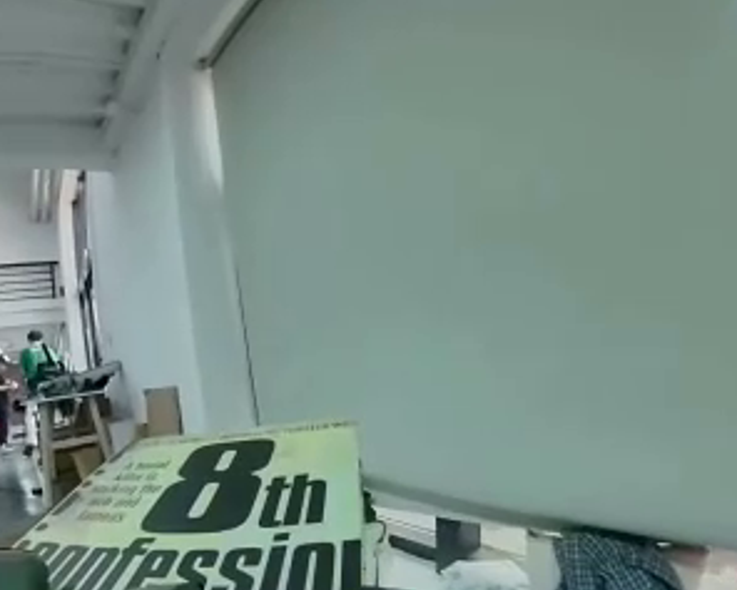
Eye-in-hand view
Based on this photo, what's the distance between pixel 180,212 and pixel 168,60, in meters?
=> 0.9
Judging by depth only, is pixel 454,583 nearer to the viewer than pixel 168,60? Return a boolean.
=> True
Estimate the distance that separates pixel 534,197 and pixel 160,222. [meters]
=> 1.6
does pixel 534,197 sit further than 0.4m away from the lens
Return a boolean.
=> True
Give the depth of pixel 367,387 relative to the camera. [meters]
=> 1.1
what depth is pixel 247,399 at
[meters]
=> 1.5
